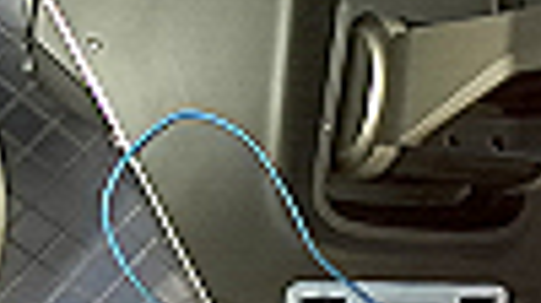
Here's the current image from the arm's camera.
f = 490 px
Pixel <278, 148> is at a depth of 381 mm.
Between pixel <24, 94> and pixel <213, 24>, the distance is 349 mm.
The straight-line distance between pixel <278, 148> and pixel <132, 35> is 137 mm.
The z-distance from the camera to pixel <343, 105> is 360 mm.
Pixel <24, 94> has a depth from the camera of 606 mm.
